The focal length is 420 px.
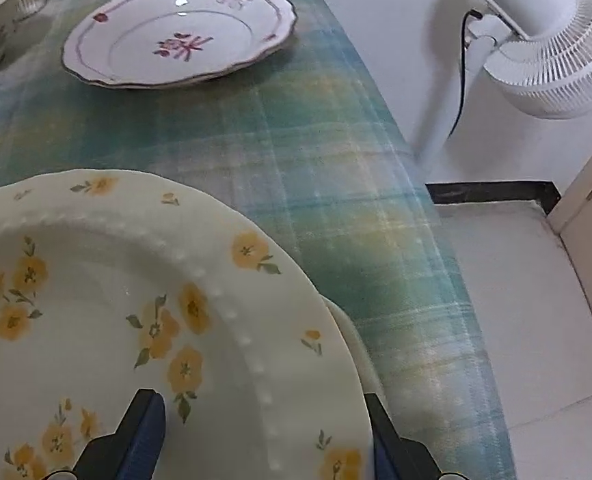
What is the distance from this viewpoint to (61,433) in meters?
0.110

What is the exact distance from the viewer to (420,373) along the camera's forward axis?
0.586 feet

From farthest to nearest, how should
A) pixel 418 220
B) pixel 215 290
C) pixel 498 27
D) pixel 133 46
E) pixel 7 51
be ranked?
pixel 498 27 → pixel 7 51 → pixel 133 46 → pixel 418 220 → pixel 215 290

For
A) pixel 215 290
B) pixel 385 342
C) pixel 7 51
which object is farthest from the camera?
pixel 7 51

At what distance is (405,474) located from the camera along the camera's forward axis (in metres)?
0.076

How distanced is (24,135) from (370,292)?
25.7cm

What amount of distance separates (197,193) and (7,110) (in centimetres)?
25.9

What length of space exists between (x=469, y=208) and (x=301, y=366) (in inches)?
46.52

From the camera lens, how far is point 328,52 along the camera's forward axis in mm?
309

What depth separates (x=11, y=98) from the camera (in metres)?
0.279

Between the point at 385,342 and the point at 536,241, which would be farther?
the point at 536,241

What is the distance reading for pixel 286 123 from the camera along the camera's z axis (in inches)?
10.21

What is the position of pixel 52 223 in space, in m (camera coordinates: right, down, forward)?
(-0.082, -0.008, 0.127)

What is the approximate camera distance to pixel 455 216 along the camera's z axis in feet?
3.750

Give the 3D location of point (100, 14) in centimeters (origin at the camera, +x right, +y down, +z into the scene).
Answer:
(-15.7, -19.7, 29.3)

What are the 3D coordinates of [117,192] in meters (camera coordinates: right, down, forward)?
(-0.059, -0.017, 0.132)

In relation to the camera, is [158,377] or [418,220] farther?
[418,220]

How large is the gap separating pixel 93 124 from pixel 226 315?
8.43 inches

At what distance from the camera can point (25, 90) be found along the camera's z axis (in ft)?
0.932

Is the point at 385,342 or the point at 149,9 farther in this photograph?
the point at 149,9

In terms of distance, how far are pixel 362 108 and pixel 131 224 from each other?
19.5 centimetres

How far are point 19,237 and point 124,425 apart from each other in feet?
0.274

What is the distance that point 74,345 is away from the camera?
0.409 feet
